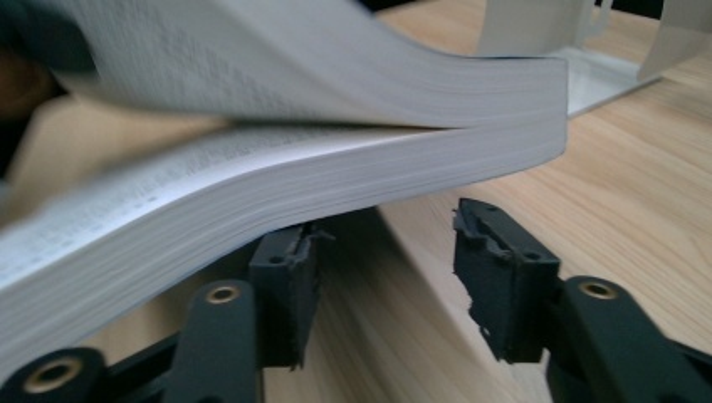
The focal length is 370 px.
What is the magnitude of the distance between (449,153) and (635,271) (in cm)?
12.9

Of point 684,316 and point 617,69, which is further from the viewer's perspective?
point 617,69

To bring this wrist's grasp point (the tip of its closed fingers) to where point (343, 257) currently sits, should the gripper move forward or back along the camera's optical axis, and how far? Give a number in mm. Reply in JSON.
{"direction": "forward", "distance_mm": 80}

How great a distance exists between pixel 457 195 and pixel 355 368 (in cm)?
11.5

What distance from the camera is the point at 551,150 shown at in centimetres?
13.6

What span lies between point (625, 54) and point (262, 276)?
37.9cm

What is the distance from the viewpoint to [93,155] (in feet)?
0.994

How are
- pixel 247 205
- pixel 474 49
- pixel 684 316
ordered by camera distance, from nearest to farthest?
pixel 247 205 → pixel 684 316 → pixel 474 49

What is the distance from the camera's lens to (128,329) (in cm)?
17.7

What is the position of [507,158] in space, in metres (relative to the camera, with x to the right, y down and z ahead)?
(0.051, -0.014, 0.123)

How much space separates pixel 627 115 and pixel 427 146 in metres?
0.237

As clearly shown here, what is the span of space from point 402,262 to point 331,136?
10.7 centimetres

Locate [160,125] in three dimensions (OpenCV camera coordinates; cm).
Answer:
(-17.3, -6.8, 32.3)

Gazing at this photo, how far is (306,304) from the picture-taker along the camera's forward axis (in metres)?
0.079

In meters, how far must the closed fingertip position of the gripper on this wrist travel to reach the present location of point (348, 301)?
0.074

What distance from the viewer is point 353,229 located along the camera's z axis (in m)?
0.207

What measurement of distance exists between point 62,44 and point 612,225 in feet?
0.784

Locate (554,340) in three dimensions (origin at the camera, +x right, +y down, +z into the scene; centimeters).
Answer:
(3.8, 2.6, 6.9)

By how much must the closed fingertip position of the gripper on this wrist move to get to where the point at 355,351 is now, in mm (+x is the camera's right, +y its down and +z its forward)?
(-9, 57, 42)

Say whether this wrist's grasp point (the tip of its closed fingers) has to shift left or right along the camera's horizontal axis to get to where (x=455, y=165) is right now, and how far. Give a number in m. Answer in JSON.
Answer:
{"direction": "right", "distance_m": 0.020}

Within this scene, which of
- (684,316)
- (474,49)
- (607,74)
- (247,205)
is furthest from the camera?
(474,49)

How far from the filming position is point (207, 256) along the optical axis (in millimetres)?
86

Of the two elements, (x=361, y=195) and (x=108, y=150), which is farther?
(x=108, y=150)

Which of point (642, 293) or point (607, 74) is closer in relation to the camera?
point (642, 293)

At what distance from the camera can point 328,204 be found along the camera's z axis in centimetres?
9.2

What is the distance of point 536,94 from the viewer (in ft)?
0.370

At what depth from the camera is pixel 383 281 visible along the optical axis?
17.9 centimetres
